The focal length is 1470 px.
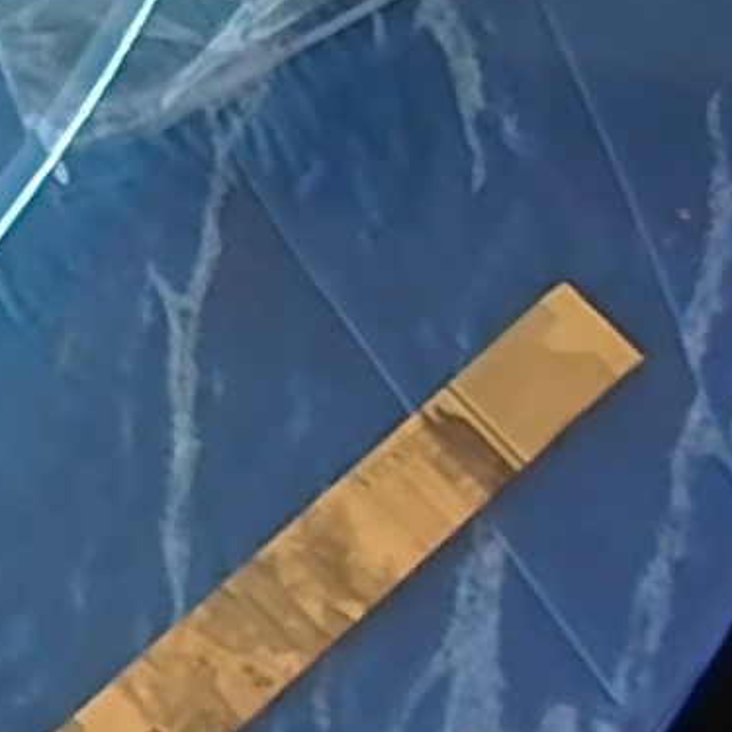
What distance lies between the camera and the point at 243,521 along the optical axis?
393mm

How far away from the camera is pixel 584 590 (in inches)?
15.63

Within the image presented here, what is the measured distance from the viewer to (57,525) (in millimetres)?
388

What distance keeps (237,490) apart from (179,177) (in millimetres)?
94

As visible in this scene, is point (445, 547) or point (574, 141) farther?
point (574, 141)

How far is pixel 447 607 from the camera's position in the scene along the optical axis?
39.2 centimetres

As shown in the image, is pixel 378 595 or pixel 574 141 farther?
pixel 574 141

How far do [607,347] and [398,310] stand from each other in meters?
0.059

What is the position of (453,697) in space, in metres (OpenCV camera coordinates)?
(0.023, 0.088, 0.385)

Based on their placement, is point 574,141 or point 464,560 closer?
point 464,560

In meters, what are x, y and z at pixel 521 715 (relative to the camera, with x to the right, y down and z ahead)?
(0.041, 0.092, 0.385)

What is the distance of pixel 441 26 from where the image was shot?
447mm

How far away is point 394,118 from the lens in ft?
1.432

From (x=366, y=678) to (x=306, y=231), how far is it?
0.127 m

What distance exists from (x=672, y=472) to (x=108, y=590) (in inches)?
6.20

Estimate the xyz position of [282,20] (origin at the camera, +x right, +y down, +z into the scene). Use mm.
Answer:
(-25, -101, 440)

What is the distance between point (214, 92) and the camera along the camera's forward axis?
16.95 inches

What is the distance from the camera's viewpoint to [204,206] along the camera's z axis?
42.1cm

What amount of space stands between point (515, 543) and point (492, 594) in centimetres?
1.6

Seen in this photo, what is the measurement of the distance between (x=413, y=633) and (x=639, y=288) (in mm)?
117

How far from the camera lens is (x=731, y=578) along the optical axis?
404 millimetres
